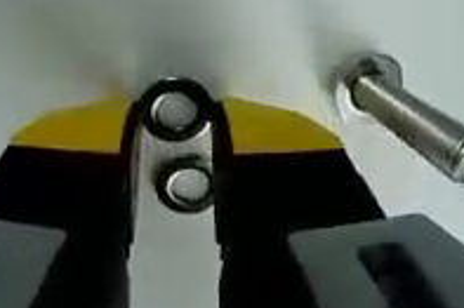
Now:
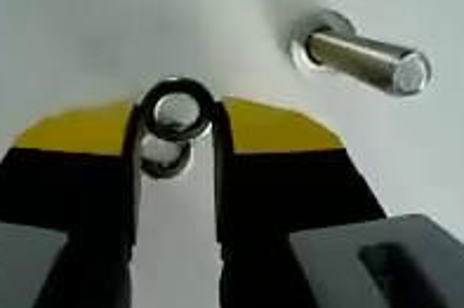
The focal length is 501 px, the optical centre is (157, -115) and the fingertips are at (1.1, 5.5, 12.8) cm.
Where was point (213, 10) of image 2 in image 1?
[247, 32]
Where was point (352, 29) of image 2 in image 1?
[400, 76]
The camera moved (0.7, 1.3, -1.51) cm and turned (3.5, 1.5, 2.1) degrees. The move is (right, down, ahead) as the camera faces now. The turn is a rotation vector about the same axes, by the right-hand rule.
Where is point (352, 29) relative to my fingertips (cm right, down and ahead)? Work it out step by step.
In image 1: (400, 76)
Lens distortion: too large to triangulate
Depth by eye ≈ 13.5 cm
Right of the camera ≈ 5.7 cm
Down from the camera ≈ 4.2 cm
Offset = (right, down, depth) − fingertips = (5.7, 4.2, 13.5) − (1.1, 5.5, 12.8) = (4.6, -1.3, 0.7) cm
If I closed now, would that point be between the fingertips? maybe
